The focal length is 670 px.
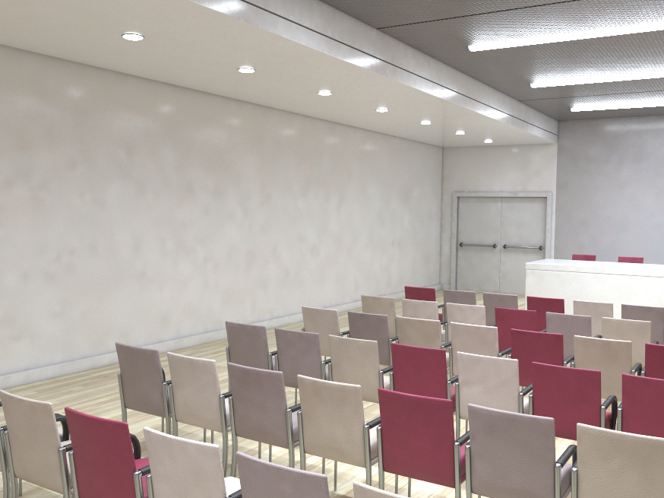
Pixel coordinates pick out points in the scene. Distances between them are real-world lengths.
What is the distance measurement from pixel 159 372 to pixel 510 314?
3913mm

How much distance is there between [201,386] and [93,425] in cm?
136

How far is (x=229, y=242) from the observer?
32.6 ft

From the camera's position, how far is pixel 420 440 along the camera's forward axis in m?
3.75

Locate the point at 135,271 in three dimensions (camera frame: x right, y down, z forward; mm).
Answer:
(-2460, 285, 8457)

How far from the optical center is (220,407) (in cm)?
451

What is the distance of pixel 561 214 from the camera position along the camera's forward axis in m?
15.1

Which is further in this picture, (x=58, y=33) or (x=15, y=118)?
(x=15, y=118)

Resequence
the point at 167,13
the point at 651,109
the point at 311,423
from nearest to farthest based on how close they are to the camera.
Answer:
the point at 311,423, the point at 167,13, the point at 651,109

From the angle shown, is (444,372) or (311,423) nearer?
(311,423)

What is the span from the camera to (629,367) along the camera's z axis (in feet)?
17.9

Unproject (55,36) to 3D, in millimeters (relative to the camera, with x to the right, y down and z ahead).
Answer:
(-2643, -2024, 6415)

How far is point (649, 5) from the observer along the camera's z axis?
6.70 metres

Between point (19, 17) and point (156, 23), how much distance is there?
1.16 metres

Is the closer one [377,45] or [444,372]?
[444,372]

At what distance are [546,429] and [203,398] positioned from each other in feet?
7.53

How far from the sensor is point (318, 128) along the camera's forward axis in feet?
38.8

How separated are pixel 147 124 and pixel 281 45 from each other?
2.68 meters

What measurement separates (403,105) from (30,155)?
534cm

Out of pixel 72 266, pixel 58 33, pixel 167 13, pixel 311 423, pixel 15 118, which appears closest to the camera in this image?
pixel 311 423

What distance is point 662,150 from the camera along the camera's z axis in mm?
13978

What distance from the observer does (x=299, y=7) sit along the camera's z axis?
6.46 m

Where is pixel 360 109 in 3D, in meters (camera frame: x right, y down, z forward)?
(0.45, -2.20, 10.57)
